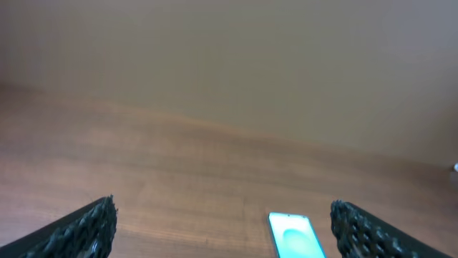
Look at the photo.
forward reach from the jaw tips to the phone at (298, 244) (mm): 147
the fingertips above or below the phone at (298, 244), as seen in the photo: above
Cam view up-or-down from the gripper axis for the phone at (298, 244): down
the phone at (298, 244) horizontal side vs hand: right
